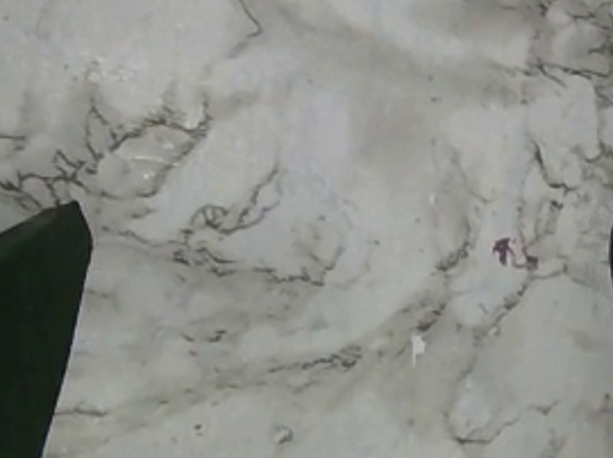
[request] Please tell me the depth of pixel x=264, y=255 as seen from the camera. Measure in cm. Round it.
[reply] 23
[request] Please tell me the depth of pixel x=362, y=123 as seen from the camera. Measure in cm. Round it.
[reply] 24
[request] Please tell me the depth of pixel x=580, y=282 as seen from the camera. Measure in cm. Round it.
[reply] 32
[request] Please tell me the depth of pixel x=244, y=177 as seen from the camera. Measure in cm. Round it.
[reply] 22
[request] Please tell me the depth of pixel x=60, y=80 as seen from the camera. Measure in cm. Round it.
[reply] 19
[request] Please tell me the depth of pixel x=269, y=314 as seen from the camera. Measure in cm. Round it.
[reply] 23
